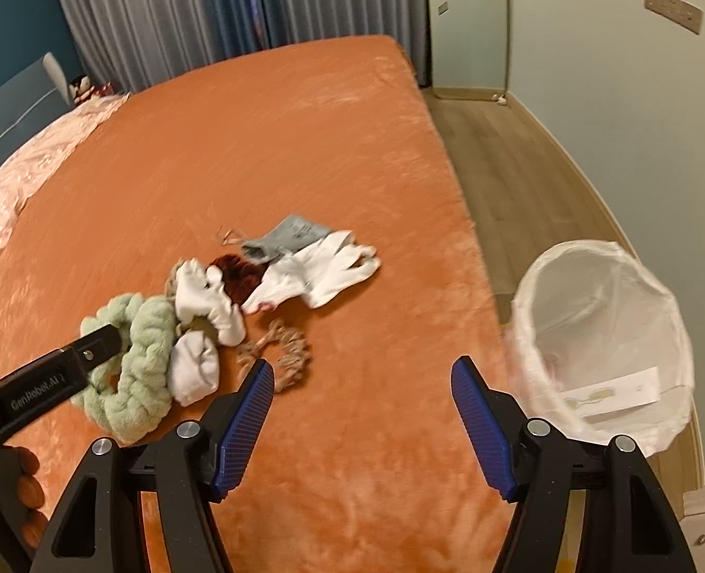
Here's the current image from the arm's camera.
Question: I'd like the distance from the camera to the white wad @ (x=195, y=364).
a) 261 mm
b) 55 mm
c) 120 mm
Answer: a) 261 mm

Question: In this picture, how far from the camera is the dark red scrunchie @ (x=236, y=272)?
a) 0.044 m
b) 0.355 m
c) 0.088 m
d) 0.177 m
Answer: b) 0.355 m

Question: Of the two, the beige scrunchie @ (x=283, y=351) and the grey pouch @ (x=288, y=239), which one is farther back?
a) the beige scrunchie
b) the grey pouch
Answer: b) the grey pouch

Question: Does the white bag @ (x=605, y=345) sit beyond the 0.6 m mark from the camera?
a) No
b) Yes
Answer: a) No

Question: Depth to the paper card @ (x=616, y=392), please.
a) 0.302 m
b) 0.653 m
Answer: a) 0.302 m

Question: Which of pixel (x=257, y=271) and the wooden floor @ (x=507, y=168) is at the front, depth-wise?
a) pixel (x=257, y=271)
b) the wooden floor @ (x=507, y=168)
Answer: a) pixel (x=257, y=271)

